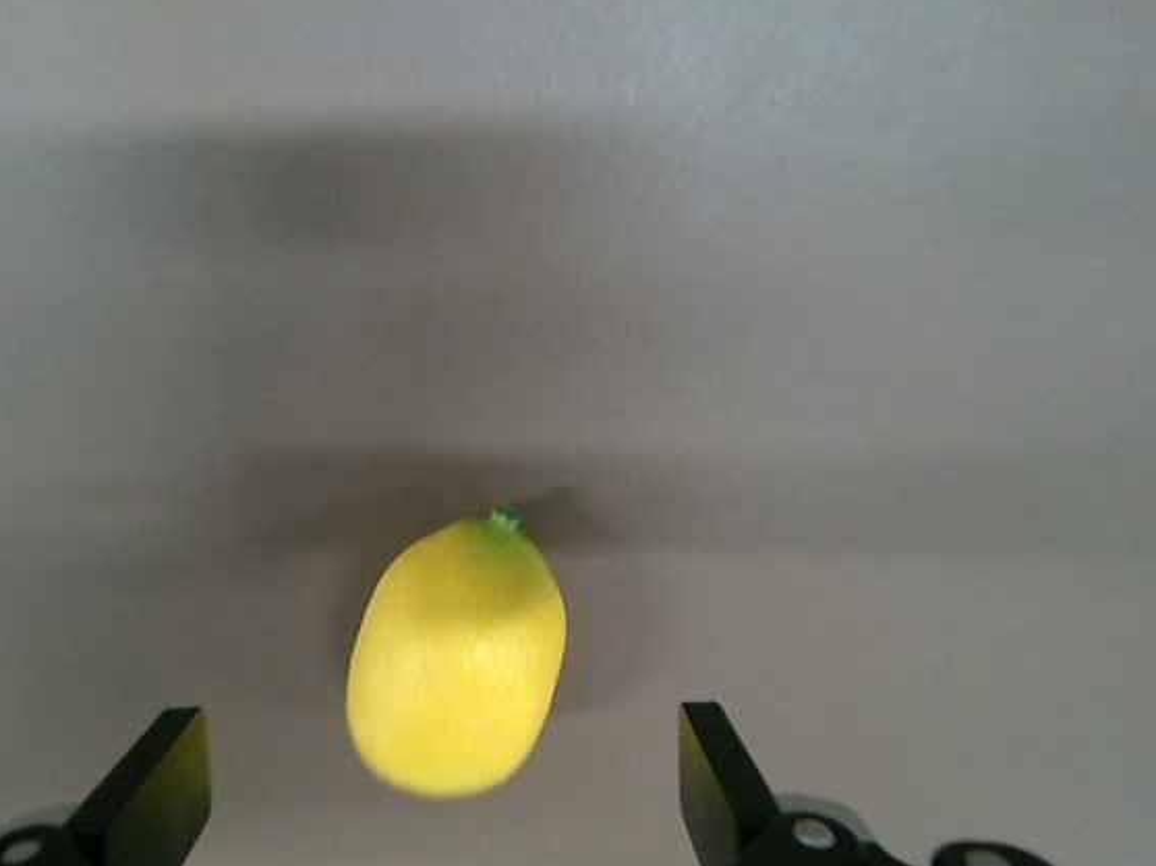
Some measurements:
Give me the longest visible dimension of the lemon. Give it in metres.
0.087
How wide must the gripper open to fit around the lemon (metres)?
0.060
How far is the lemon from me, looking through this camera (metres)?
0.222
